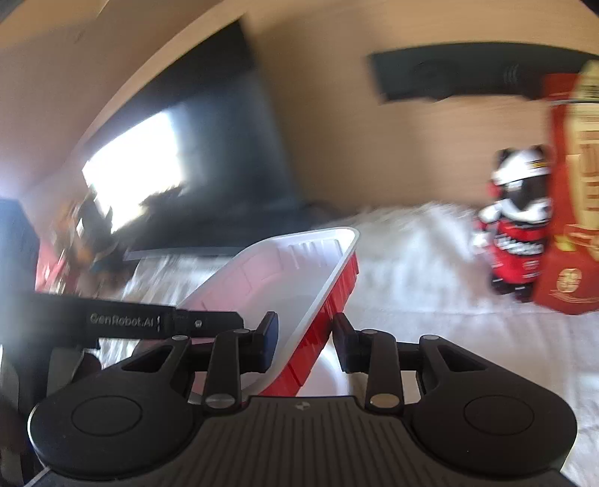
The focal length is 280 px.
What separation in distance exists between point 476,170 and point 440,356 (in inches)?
17.15

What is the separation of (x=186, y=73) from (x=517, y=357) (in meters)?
0.70

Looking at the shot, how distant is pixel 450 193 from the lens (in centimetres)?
43.5

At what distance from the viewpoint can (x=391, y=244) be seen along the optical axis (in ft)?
1.60

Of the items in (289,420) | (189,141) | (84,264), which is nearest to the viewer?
(289,420)

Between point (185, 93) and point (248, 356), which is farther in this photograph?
point (185, 93)

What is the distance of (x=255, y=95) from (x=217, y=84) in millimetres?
78

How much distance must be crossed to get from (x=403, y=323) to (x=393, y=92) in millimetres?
369

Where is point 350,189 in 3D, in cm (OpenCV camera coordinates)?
(9.8, -12.1, 53.3)

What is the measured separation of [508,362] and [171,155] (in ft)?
2.31

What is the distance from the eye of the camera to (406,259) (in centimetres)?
46.7

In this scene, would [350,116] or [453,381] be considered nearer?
[453,381]

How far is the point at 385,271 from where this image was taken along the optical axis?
476 mm

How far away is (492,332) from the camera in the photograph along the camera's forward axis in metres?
0.34

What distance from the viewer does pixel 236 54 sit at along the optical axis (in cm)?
33.9

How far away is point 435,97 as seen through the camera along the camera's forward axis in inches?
13.41

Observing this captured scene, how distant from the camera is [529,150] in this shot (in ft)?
0.80

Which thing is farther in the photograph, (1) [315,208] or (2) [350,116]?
(1) [315,208]

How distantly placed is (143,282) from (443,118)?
0.84 meters

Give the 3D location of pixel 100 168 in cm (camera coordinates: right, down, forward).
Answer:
(-61.9, -25.6, 66.6)

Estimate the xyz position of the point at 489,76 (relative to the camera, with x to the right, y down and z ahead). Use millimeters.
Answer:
(270, -251, 271)

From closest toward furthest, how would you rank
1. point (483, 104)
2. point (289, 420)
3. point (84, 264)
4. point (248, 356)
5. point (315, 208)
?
point (289, 420) → point (248, 356) → point (483, 104) → point (315, 208) → point (84, 264)

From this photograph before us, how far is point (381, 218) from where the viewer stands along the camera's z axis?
49.4 centimetres
